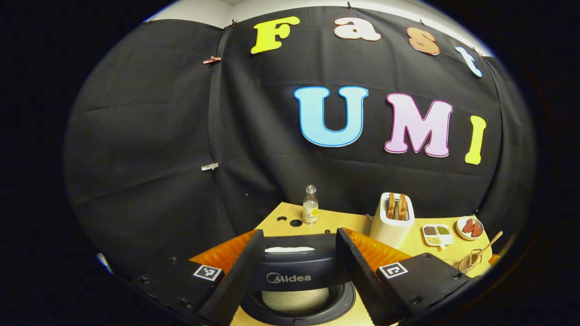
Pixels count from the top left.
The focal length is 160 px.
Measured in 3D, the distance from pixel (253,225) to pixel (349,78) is 42.7 inches.
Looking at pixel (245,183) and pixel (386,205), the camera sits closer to pixel (386,205).
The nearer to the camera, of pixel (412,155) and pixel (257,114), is pixel (412,155).
